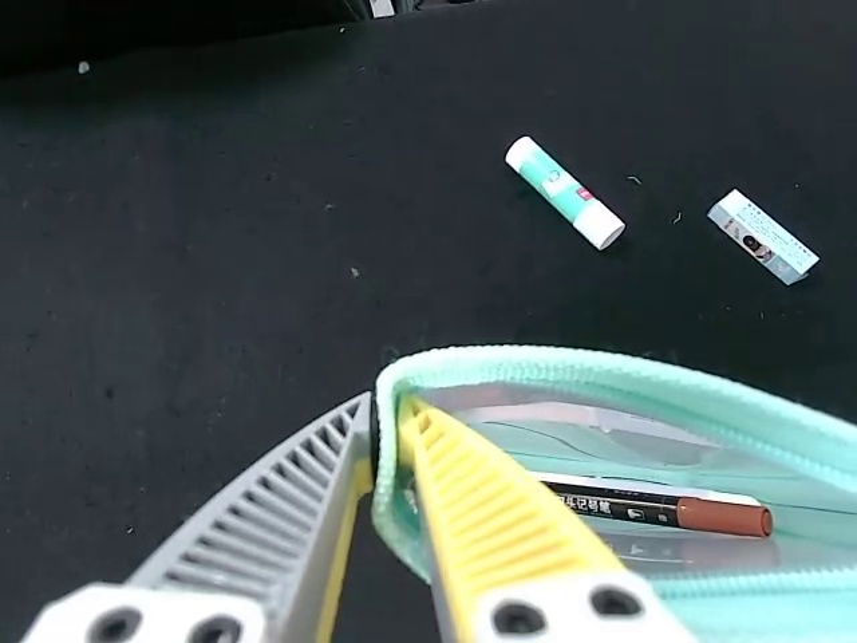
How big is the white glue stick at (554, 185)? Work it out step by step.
Actual span ~ 6.9 cm
Edge pixels: (511, 146), (614, 239)
Apparent span = sqrt((614 - 511)**2 + (239 - 146)**2) = 139 px
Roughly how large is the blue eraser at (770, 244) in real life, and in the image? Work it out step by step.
Actual span ~ 5.1 cm
Edge pixels: (719, 201), (806, 275)
Apparent span = sqrt((806 - 719)**2 + (275 - 201)**2) = 114 px
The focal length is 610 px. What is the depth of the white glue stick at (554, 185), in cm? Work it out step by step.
Depth = focal length * actual span / apparent span = 610 * 6.9 / 139 = 30.3 cm
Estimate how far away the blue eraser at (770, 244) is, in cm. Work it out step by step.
Depth = focal length * actual span / apparent span = 610 * 5.1 / 114 = 27.3 cm
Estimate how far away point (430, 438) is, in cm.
12.4
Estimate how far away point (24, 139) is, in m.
0.314
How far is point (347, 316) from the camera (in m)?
0.290
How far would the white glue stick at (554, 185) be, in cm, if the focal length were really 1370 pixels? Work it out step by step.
Depth = focal length * actual span / apparent span = 1370 * 6.9 / 139 = 68.0 cm
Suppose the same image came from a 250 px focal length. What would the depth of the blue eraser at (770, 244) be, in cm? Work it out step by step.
Depth = focal length * actual span / apparent span = 250 * 5.1 / 114 = 11.2 cm
